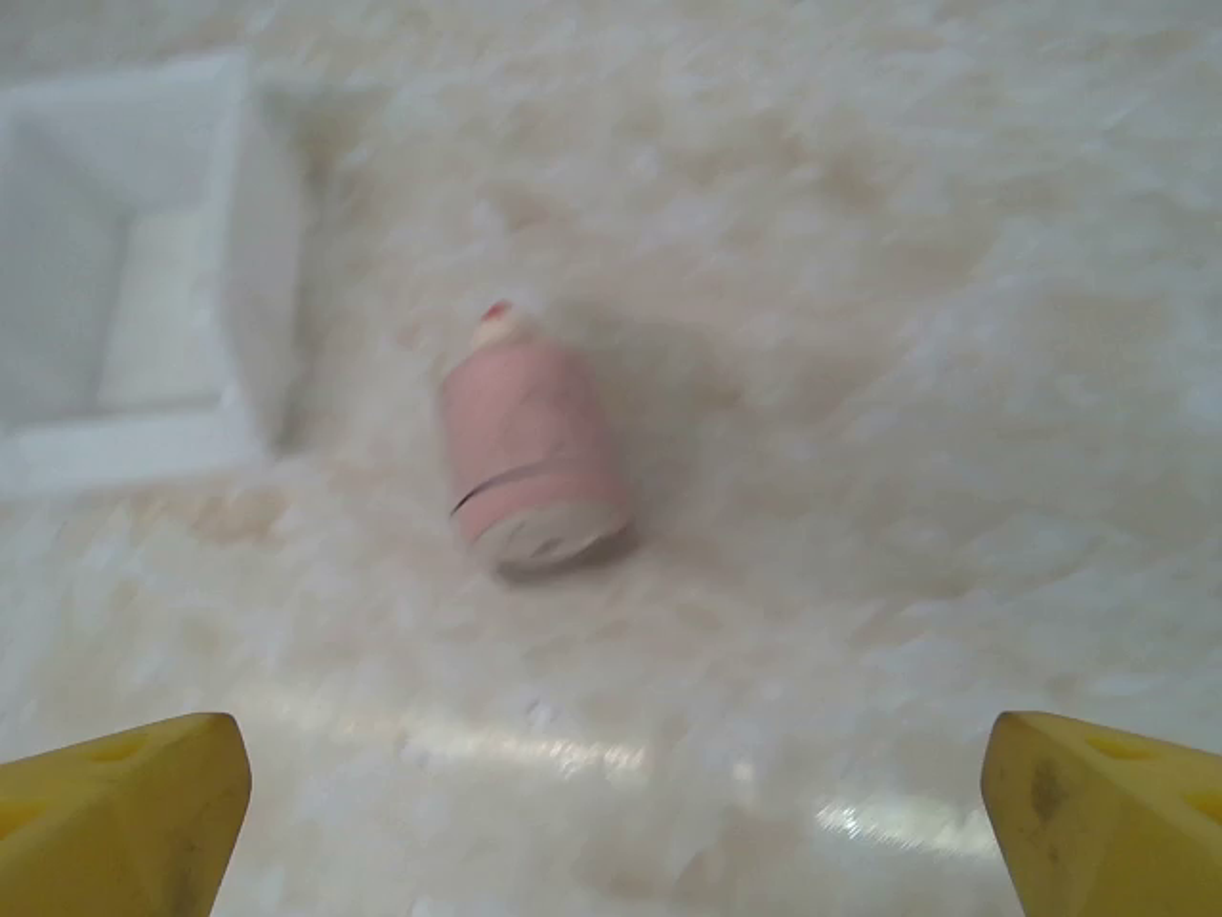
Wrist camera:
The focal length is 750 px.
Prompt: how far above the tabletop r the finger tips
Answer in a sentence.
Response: The tips are 20.0 centimetres up.

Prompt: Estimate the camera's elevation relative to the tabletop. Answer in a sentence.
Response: The camera is at 29.9 centimetres.

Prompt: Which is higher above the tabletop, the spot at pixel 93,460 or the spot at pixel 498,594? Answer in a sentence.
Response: It's the spot at pixel 93,460.

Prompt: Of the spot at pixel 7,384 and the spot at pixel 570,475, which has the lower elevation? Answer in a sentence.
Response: The spot at pixel 7,384 is lower.

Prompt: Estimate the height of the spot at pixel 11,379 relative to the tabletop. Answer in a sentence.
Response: It's 4.2 centimetres up.

